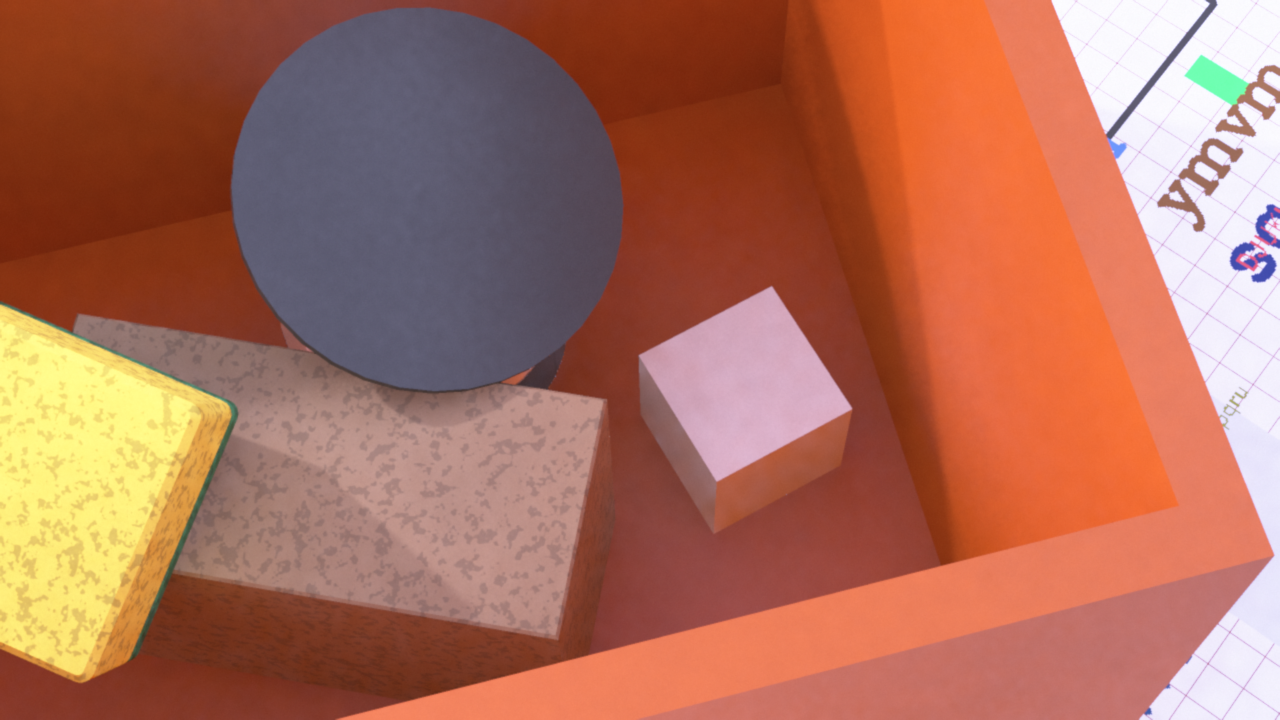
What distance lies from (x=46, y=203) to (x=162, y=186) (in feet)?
0.114

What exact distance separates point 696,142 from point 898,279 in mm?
118

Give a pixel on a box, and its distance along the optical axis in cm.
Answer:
[381,523], 52.5 cm

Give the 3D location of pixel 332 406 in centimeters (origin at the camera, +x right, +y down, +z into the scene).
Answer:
(-7.9, 1.2, 53.8)

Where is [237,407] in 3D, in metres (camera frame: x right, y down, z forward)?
(-0.104, 0.012, 0.538)

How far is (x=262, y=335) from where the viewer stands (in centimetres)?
64.9

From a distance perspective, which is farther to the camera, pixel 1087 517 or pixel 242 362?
pixel 242 362

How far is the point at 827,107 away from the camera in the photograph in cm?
62.0

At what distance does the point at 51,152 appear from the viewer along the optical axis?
0.612 m

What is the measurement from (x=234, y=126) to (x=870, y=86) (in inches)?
7.63

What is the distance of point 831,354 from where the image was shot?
2.112ft

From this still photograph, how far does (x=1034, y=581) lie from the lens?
0.387 metres

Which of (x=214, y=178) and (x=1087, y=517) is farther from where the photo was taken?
(x=214, y=178)

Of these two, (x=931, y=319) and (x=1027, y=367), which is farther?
(x=931, y=319)

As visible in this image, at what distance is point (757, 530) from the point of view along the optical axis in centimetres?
62.1

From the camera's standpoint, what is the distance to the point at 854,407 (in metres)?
0.637

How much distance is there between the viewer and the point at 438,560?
0.521 m

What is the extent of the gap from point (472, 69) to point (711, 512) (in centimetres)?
14.9
